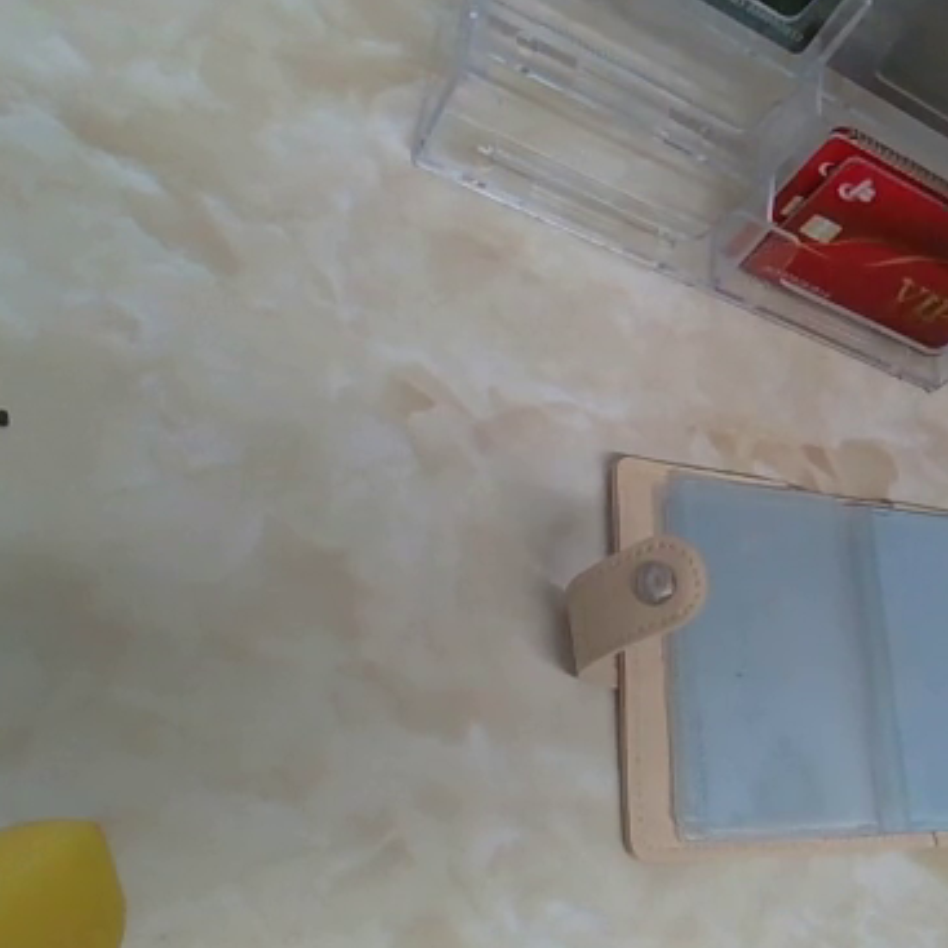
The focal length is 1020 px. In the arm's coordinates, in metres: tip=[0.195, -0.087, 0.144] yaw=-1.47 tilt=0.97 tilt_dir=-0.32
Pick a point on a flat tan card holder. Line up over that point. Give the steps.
Flat tan card holder: pixel (840, 657)
Spot straight below the gripper: (271, 904)
Error right in the picture ≈ 0.146 m
Error up in the picture ≈ 0.068 m
Picture right, in the arm's axes = (cos(yaw), sin(yaw)) = (cos(-1.47), sin(-1.47)) = (0.101, -0.995)
Picture up, in the arm's axes = (-sin(yaw), cos(yaw)) = (0.995, 0.101)
Move = error right × picture right + error up × picture up = 0.146 × (0.101, -0.995) + 0.068 × (0.995, 0.101) = (0.082, -0.138) m
New position = tip + move = (0.195, -0.087) + (0.082, -0.138) = (0.277, -0.225) m
Distance to move = √(0.082² + (-0.138)²) = 0.161 m
Lined up to begin with (within 0.02 m)? 0.161 ≥ 0.02, so no
